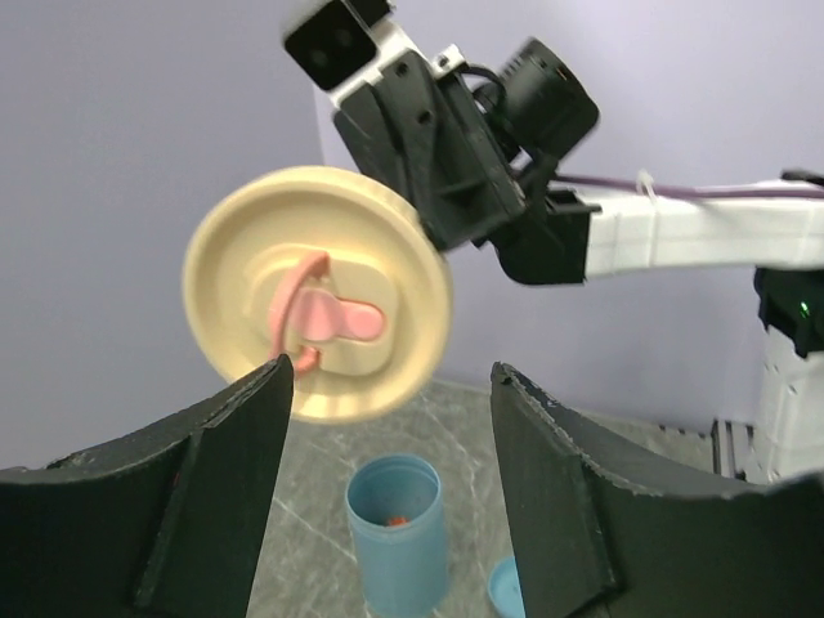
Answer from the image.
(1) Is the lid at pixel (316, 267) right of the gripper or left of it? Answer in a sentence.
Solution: Relative to the end effector, the lid at pixel (316, 267) falls on the left.
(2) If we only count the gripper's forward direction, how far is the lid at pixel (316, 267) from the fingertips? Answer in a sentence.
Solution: The forward distance from the fingertips along the approach axis to the lid at pixel (316, 267) is 2.4 inches.
